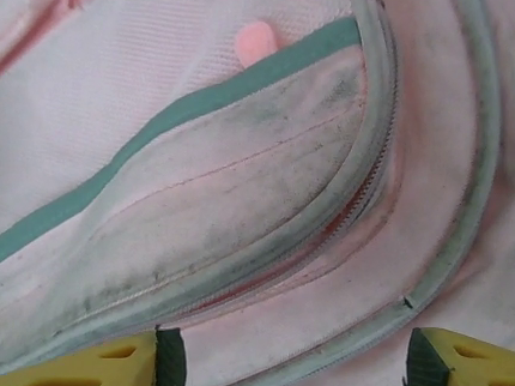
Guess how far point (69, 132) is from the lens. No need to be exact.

about 21 cm

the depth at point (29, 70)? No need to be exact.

about 23 cm

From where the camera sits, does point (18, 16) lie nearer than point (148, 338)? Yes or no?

no

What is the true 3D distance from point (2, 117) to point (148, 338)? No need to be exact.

about 19 cm

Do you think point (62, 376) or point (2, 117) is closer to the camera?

point (62, 376)

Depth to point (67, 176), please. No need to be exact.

about 21 cm

